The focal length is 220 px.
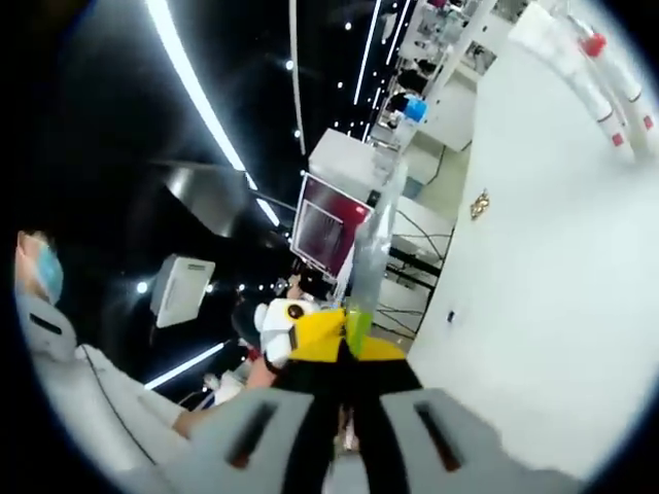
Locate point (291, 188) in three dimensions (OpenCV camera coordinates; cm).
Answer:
(-124.3, -124.1, 485.6)

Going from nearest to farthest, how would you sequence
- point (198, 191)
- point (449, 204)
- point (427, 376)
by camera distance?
point (427, 376)
point (198, 191)
point (449, 204)

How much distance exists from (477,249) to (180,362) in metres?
4.605

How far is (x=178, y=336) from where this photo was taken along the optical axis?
8.336 feet

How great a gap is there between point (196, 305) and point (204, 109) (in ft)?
8.007

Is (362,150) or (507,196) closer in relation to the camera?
(507,196)

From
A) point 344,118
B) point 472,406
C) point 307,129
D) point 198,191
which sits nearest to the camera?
point 472,406

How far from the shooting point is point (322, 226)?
71.1 centimetres

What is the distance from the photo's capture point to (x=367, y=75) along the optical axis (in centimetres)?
428.4

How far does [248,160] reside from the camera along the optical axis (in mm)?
3022

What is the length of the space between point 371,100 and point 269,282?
548.7 cm

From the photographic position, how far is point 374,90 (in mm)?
4766

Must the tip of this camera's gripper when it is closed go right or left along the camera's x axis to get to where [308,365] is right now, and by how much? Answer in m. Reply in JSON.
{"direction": "left", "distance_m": 0.027}

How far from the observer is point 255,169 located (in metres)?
3.341

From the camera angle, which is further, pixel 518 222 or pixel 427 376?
pixel 427 376

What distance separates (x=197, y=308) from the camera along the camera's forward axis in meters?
2.426

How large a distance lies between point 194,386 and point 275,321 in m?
5.245

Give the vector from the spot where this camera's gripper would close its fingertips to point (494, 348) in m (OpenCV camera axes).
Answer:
(0.188, 0.087, 0.082)

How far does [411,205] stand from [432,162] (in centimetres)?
197.8

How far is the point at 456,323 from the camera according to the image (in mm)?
326

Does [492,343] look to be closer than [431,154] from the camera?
Yes

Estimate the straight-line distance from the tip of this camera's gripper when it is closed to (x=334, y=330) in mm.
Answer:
19

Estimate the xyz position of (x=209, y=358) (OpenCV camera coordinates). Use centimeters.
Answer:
(-288.3, 249.6, 341.5)

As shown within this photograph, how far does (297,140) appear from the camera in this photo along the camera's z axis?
3.984m

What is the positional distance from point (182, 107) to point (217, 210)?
1830 mm

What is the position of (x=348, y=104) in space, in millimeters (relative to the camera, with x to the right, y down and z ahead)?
(93, -3526, 4736)

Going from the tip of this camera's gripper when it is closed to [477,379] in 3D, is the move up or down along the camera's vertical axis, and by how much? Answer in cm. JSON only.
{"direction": "down", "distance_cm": 13.0}
